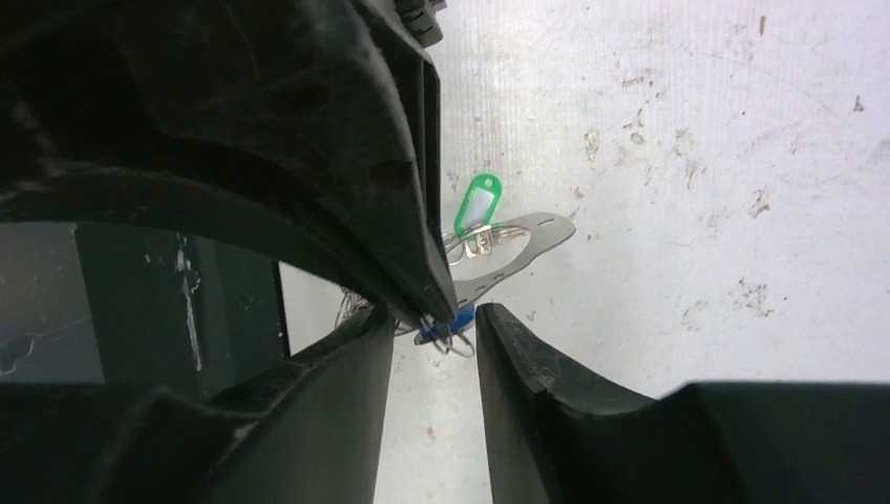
the green tag seen at column 483, row 193 sideways correction = 32 millimetres right
fingertips to the green tag seen at column 483, row 193 along approach axis = 155 millimetres
